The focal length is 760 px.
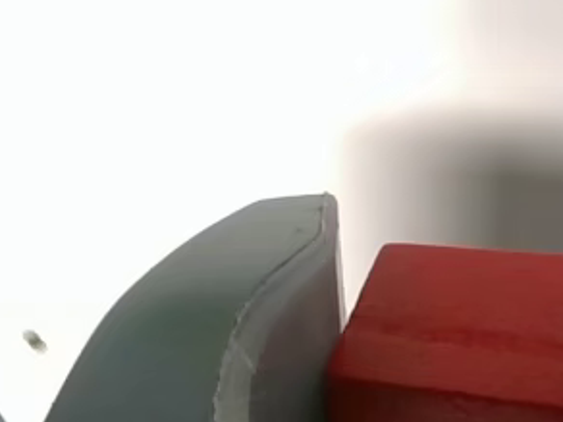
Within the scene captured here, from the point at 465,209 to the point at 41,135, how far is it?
151 millimetres

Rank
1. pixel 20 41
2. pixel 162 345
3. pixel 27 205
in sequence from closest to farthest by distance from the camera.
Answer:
1. pixel 162 345
2. pixel 20 41
3. pixel 27 205

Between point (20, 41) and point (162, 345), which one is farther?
point (20, 41)

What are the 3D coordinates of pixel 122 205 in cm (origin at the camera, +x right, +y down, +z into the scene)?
(-5.7, -0.2, 27.9)

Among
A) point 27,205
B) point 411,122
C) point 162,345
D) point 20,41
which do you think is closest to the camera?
point 162,345

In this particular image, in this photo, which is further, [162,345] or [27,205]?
[27,205]

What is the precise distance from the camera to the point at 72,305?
306 mm

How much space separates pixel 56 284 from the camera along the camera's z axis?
0.304 meters

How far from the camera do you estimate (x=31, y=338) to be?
0.320 metres

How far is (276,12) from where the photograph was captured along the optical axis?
235mm

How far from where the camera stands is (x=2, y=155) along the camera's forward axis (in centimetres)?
28.5

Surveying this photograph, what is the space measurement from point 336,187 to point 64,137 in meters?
0.098

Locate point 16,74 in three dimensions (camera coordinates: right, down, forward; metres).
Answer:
(-0.090, -0.046, 0.268)

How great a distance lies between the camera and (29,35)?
26.1 cm

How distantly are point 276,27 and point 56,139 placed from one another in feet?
0.303

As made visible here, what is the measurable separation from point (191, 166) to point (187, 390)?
0.621 ft

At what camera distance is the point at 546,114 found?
0.736 ft

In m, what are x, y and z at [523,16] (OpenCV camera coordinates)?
(0.069, -0.055, 0.215)

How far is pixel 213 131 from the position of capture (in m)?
0.258

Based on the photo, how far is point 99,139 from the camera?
0.271 meters

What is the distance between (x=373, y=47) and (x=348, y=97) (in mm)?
18

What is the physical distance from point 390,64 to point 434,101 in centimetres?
1.8
